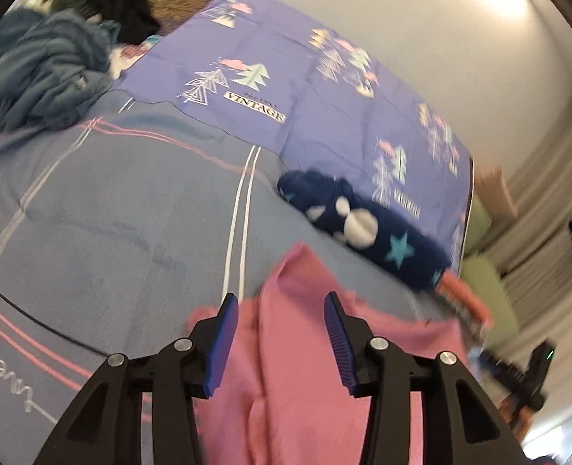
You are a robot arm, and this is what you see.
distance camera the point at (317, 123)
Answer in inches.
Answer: 24.9 in
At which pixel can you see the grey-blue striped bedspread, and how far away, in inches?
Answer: (110, 226), 7.5 in
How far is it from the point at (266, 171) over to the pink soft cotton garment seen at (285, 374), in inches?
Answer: 13.6 in
